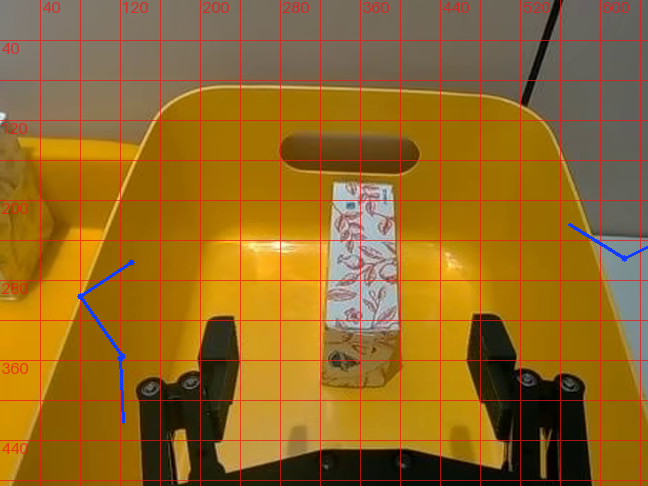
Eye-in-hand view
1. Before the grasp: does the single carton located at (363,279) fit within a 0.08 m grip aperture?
Yes.
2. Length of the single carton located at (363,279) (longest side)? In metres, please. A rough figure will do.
0.11 m, roughly.
